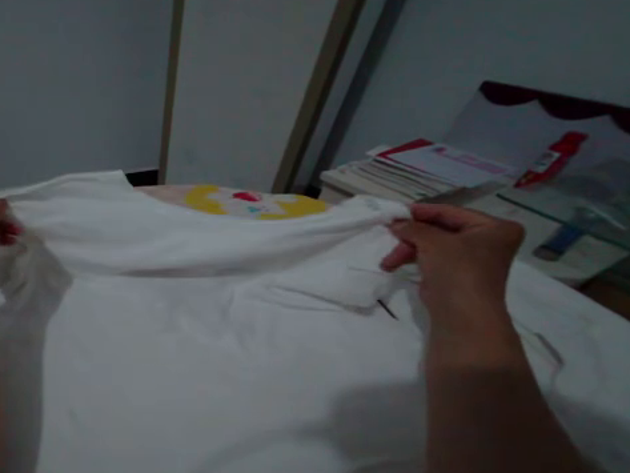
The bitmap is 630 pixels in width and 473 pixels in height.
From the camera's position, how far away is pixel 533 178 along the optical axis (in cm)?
122.3

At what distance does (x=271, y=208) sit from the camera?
2.161 ft

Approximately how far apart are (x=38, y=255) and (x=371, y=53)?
134.6 cm

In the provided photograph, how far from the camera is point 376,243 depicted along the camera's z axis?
40.2cm

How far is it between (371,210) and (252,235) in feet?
0.343

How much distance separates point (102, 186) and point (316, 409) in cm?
31.8

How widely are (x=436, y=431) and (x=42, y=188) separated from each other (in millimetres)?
400

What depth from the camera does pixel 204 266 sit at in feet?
1.341

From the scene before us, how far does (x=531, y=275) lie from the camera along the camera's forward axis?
0.528 m

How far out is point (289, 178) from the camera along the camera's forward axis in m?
1.355

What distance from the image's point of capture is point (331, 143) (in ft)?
5.207

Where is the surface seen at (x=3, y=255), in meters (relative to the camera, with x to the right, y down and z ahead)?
(-0.299, 0.022, 0.344)

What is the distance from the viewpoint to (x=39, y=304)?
34.6cm

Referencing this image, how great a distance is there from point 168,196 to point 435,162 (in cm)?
62.3

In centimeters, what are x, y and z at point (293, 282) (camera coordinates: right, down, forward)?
(-2.3, 6.4, 45.2)

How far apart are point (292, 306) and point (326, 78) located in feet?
3.251

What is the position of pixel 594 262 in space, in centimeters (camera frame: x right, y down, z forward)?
(47.7, 6.7, 95.6)

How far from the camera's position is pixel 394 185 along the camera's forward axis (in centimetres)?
101.8
